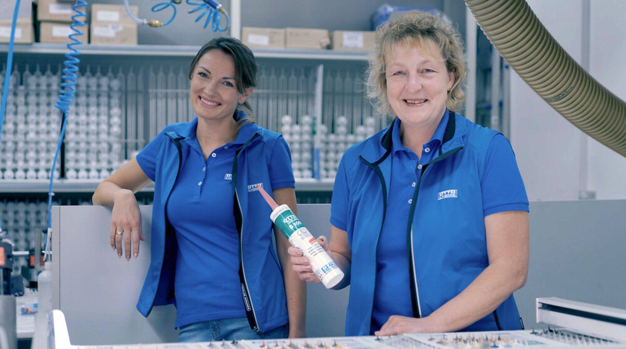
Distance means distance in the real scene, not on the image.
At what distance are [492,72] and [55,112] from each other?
247 cm

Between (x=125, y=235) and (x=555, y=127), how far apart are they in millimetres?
2332

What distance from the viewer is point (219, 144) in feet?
5.03

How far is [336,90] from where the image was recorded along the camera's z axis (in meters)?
3.51

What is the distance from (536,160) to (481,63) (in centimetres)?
74

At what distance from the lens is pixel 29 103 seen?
302 cm

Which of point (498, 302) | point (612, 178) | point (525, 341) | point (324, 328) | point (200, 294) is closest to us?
point (525, 341)

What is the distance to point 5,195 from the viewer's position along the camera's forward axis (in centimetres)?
312

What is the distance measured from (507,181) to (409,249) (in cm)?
23

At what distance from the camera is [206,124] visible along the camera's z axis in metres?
1.54

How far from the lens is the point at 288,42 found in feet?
10.4

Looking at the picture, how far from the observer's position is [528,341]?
875 mm

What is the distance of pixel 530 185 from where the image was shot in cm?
323

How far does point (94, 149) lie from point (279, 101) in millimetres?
1078

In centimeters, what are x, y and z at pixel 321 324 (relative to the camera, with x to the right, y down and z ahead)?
(3, 44, 172)

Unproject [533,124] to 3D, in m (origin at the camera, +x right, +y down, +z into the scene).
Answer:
(1.21, -0.27, 3.18)

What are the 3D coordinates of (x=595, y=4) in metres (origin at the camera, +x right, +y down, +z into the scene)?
(1.34, -0.81, 2.75)

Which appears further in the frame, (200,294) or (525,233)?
(200,294)

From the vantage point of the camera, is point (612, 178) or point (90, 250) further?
point (612, 178)

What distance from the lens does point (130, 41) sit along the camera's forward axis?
3027mm

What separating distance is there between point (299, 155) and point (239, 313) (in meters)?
1.90

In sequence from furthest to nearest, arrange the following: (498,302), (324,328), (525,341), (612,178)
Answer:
1. (612,178)
2. (324,328)
3. (498,302)
4. (525,341)
